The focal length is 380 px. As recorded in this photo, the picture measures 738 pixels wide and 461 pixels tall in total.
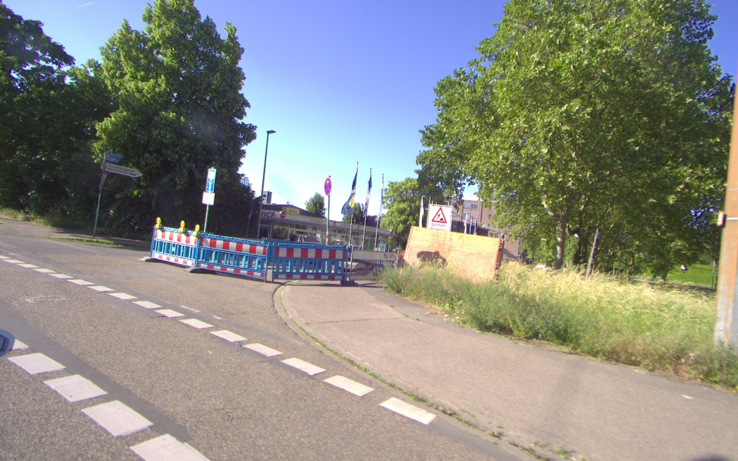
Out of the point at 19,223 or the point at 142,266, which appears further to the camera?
the point at 19,223

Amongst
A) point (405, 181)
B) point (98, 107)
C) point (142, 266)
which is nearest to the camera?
point (142, 266)

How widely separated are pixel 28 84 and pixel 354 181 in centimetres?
2200

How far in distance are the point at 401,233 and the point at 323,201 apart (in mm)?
21216

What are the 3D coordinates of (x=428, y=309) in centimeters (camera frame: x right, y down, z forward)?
(128, 145, 841)

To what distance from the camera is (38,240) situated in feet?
45.1

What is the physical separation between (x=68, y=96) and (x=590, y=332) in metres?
25.9

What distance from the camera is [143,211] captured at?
62.6ft

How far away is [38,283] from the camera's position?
21.7 feet

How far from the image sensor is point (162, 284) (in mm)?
8211

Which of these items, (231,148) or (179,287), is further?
(231,148)

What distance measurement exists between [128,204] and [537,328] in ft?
65.9

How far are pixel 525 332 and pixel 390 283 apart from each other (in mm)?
4110

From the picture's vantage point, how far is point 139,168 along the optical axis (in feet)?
61.6

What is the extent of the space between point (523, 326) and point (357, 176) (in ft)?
88.1

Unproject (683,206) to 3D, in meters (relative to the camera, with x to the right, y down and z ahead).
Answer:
(14.22, -1.48, 17.22)

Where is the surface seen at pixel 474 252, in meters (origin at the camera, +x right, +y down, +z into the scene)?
(3.33, 0.37, 12.18)

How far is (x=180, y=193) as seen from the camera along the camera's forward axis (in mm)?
20045

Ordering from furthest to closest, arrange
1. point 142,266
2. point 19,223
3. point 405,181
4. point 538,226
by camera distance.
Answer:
1. point 405,181
2. point 538,226
3. point 19,223
4. point 142,266

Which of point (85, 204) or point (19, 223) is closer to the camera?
point (19, 223)

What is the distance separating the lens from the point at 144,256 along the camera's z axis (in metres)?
13.1

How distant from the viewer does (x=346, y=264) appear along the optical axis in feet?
43.3

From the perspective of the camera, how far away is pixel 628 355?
230 inches
